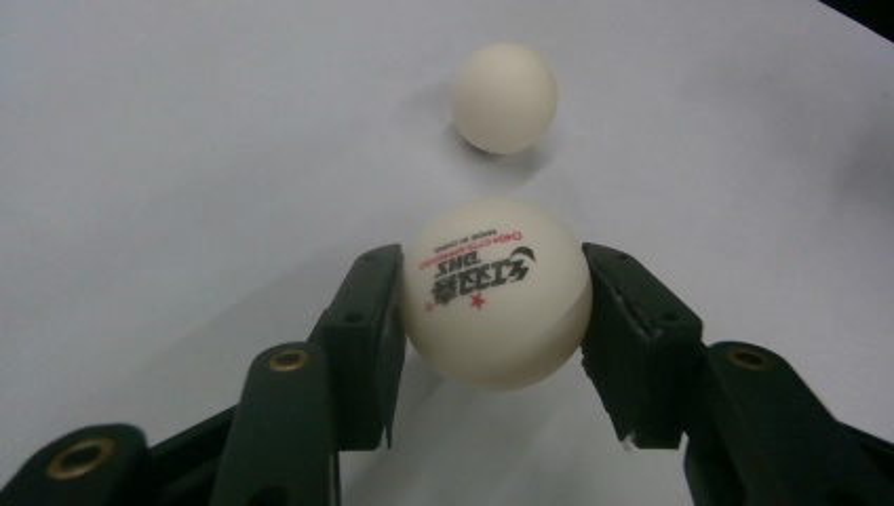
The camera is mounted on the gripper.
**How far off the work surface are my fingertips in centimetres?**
I'd estimate 3.3 cm.

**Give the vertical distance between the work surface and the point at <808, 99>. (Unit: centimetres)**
Its height is 0.0 cm.

